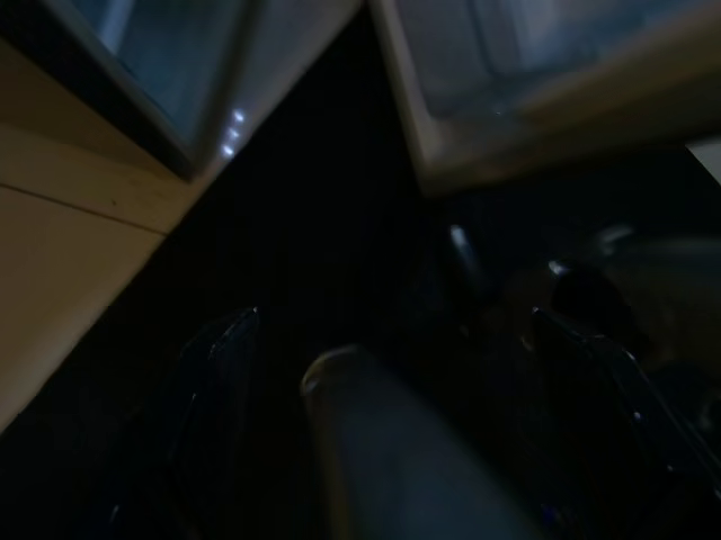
### Which has the larger depth value, point (97, 332) or point (630, 380)? Answer in JSON.
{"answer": "point (97, 332)"}

### i need the depth for point (637, 303)
I need it in centimetres. Answer in JSON.
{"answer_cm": 33.9}

### Taking 20 cm as the threshold, is point (390, 34) beyond it from the camera? Answer in JSON.
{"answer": true}

### What's the distance between point (616, 404) and point (637, 303)? I need it in centimetres. Answer in JSON.
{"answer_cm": 30.9}

### Depth estimate for point (132, 239), please. I need it in centimetres. Answer in JSON.
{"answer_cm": 59.1}

### What's the camera's distance to point (616, 404)? I need it in centimetres. Answer in JSON.
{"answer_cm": 7.5}

### Compute the depth of point (679, 450) in camera coordinates. I need it in centimetres. Answer in JSON.
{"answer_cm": 6.6}

